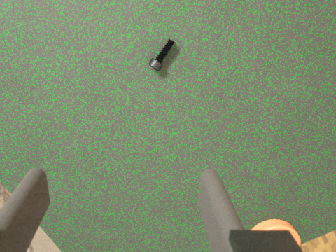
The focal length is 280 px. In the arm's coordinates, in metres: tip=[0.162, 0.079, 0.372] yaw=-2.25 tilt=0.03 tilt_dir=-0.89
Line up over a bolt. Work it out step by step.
Bolt: at (160, 57)
Going straight down, the gripper lands at: (135, 77)
Offset right in the image ≈ 0.035 m
Offset up in the image ≈ 0.030 m
Image right, in the arm's axes = (cos(yaw), sin(yaw)) = (cos(-2.25), sin(-2.25)) = (-0.628, -0.778)
Image up, in the arm's axes = (-sin(yaw), cos(yaw)) = (0.778, -0.628)
Move = offset right · image right + offset up · image up = 0.035 · (-0.628, -0.778) + 0.030 · (0.778, -0.628) = (0.001, -0.046) m
Target = tip + move = (0.162, 0.079) + (0.001, -0.046) = (0.163, 0.033) m
Length of the move = √(0.001² + (-0.046)²) = 0.046 m
Lined up before the move (within 0.02 m)? 0.046 ≥ 0.02, so no
